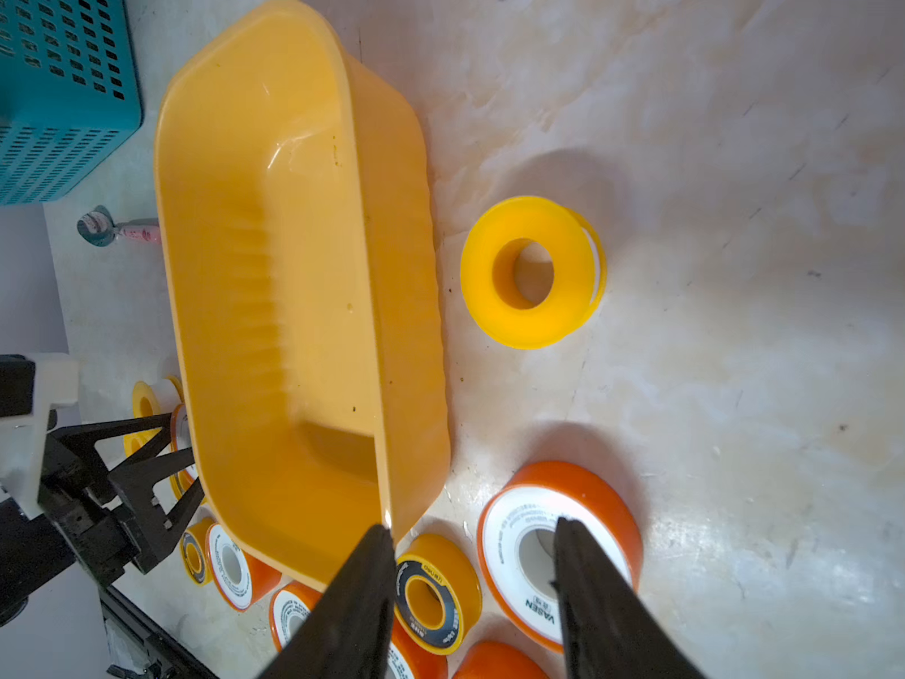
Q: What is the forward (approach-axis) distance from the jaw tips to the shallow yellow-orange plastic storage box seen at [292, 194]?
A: 206 millimeters.
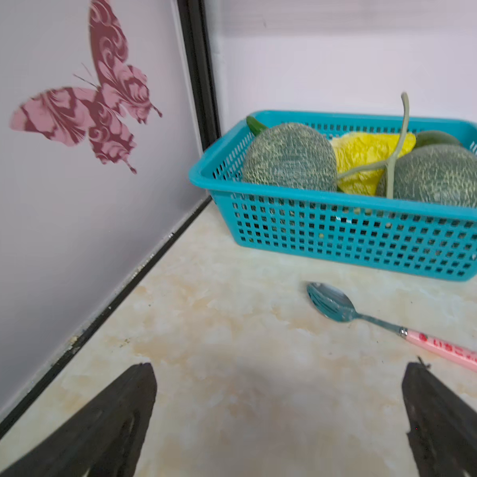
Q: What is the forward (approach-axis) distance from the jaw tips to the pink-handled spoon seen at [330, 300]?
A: 135 millimeters.
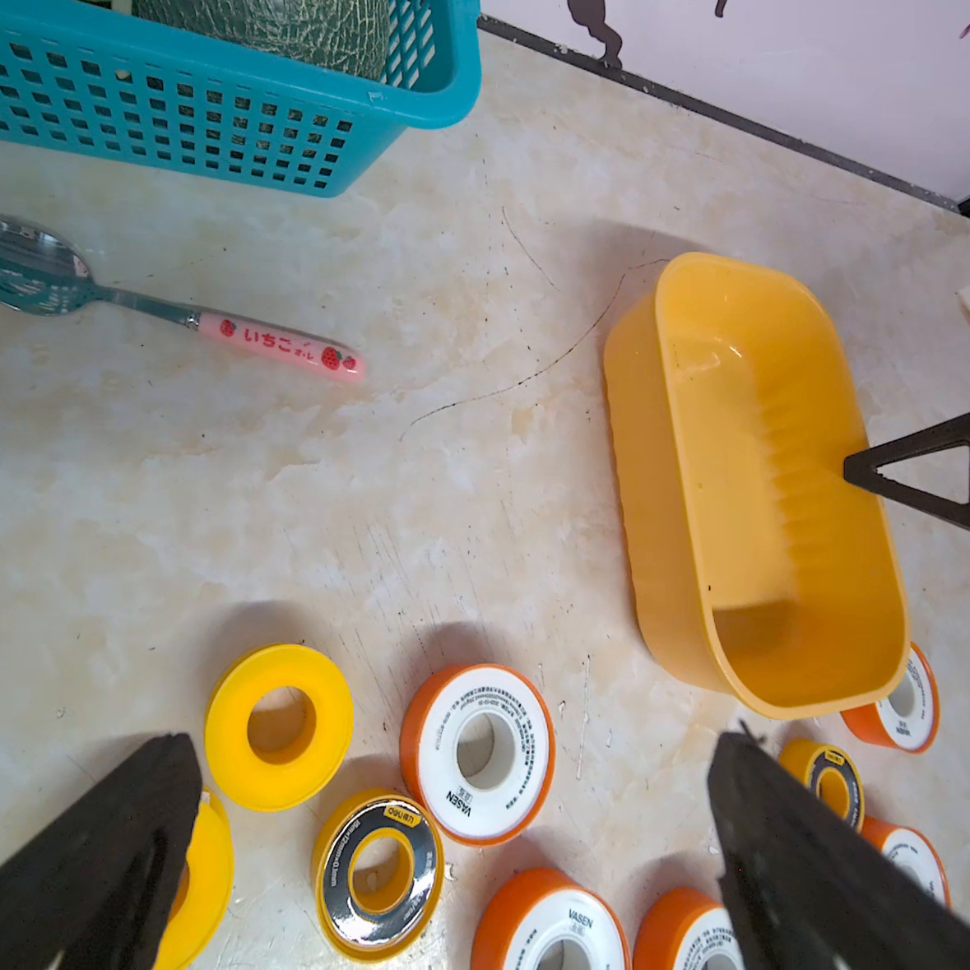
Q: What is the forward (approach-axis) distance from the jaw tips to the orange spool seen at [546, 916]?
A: 71 millimeters.
